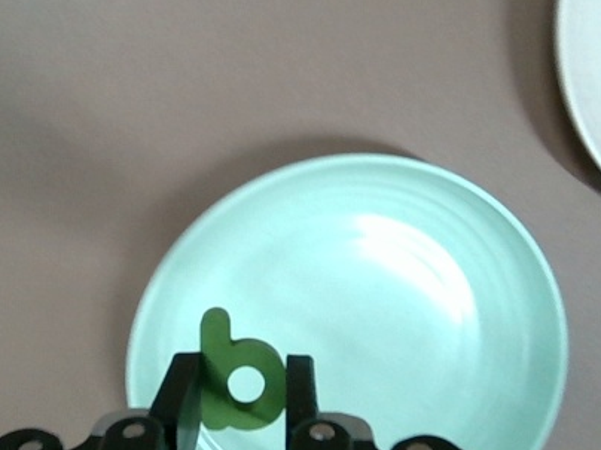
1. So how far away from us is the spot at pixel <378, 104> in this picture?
26.0 cm.
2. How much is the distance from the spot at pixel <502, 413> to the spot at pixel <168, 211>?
18.6 cm.
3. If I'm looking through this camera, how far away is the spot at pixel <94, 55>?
23.7 cm.
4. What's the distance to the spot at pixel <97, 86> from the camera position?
24.1 cm.
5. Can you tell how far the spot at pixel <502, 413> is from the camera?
28.6 cm.
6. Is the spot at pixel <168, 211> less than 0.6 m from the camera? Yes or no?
Yes.
